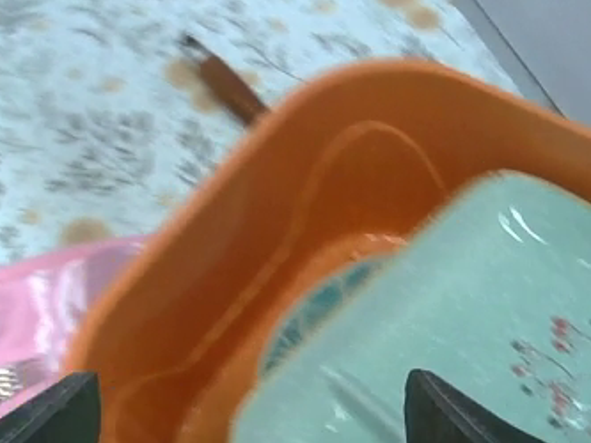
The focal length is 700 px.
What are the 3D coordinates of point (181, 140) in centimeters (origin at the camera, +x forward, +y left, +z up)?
(57.6, 9.3, 6.5)

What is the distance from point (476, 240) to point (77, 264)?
292mm

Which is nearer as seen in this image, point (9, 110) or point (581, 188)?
point (581, 188)

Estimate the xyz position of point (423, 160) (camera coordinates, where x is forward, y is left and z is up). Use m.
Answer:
(0.420, -0.075, 0.035)

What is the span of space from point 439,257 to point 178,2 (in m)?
0.422

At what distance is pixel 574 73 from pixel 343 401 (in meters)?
0.352

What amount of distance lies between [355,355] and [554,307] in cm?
10.0

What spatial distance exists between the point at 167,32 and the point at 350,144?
0.306m

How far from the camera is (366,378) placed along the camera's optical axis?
0.345 metres

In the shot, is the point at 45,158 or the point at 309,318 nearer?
the point at 309,318

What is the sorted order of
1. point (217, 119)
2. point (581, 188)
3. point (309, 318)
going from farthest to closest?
point (217, 119), point (309, 318), point (581, 188)

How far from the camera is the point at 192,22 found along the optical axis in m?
0.652

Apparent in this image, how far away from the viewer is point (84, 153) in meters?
0.575

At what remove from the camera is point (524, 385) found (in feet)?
1.085

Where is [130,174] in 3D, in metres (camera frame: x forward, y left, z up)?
(0.561, 0.133, 0.037)

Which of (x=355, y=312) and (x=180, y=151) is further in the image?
(x=180, y=151)

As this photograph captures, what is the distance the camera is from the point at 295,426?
333mm

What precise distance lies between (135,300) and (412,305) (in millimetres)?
138

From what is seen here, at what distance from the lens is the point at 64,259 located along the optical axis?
509mm

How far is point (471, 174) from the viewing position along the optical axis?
16.12 inches

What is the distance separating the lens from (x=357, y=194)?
44.8 centimetres

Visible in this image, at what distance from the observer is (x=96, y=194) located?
551 millimetres

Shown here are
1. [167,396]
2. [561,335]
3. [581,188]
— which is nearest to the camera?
[561,335]
